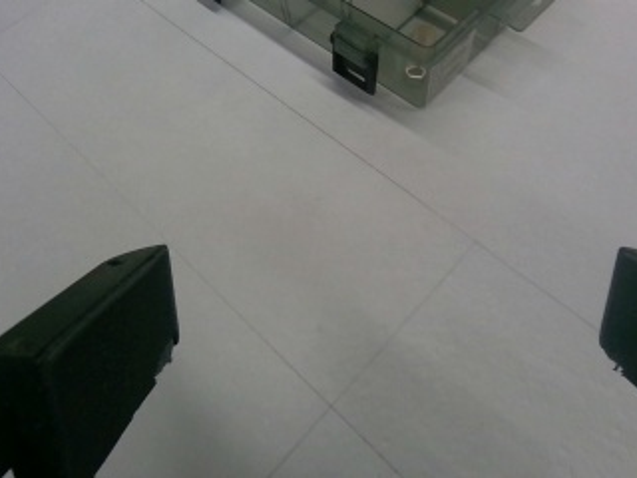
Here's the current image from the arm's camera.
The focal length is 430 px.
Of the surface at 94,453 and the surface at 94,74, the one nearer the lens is the surface at 94,453.
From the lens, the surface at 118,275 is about 8 cm away.
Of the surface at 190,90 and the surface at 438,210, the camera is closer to the surface at 438,210.
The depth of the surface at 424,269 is 18 cm.
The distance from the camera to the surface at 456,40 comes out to 19 cm.
